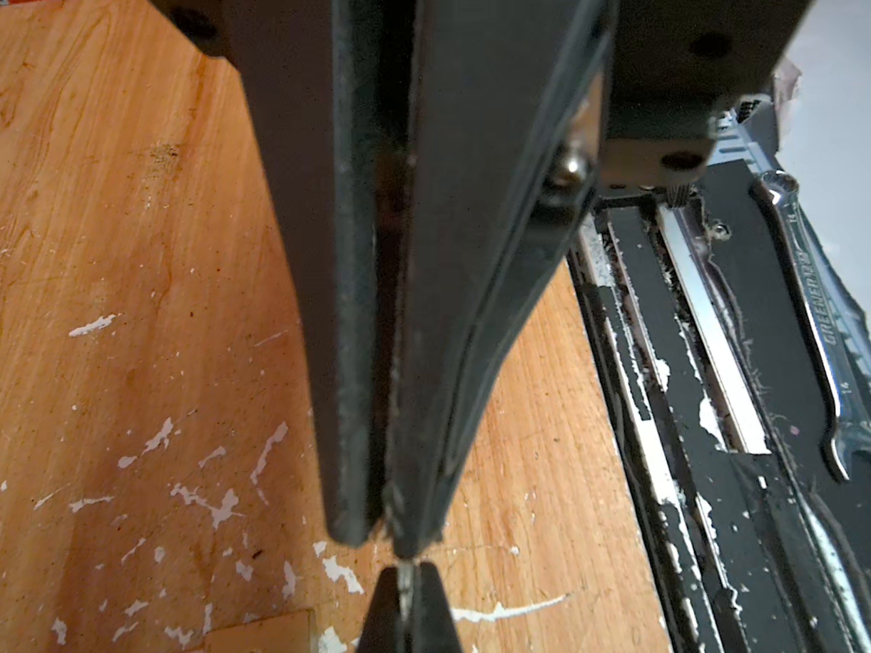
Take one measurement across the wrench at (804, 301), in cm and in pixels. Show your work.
Physical size: about 15.5 cm
Edges: (757, 179), (863, 454)
Size in the image = sqrt((863 - 757)^2 + (454 - 179)^2) = 295 px
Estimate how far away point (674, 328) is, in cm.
26.4
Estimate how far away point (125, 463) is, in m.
0.25
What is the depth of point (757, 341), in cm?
25.3
